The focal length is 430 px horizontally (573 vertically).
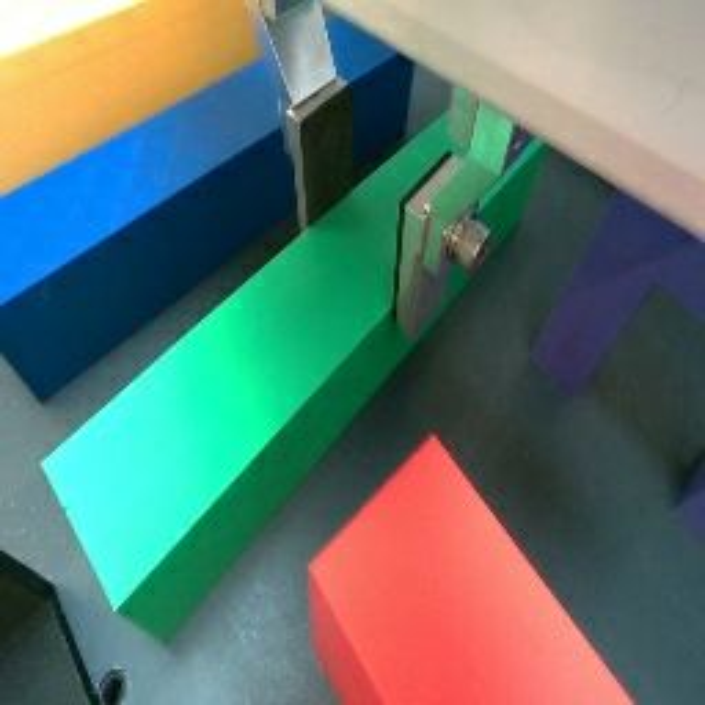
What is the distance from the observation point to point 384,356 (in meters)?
0.161

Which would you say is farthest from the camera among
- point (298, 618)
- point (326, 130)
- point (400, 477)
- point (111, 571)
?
point (326, 130)

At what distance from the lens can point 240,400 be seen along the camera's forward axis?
0.131m

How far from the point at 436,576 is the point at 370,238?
107mm

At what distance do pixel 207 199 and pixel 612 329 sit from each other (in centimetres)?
14.8

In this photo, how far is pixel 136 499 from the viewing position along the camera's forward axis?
116mm

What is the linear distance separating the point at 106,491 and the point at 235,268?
0.301 ft

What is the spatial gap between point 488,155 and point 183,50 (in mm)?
156

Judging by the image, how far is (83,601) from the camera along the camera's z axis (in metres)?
0.127

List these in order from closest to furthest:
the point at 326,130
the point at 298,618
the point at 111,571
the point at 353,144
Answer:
the point at 111,571, the point at 298,618, the point at 326,130, the point at 353,144

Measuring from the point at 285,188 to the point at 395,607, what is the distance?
0.154m

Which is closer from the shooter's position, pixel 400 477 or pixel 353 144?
pixel 400 477

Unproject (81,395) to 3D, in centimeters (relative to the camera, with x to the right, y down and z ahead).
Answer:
(-9.7, 1.2, 15.6)

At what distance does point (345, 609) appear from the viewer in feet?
0.222

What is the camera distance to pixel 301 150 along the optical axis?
0.145 m

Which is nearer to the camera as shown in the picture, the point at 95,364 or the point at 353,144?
the point at 95,364

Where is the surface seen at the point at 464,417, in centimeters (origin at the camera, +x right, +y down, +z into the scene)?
(4.5, 1.8, 16.2)

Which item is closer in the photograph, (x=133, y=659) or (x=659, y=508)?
(x=133, y=659)

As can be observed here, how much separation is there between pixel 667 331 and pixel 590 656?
16.2 centimetres

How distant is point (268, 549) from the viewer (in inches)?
5.38

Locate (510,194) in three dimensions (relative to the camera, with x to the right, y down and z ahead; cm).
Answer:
(7.5, -5.4, 19.4)

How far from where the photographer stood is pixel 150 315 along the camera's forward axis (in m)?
0.171

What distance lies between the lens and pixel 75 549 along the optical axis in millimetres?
133
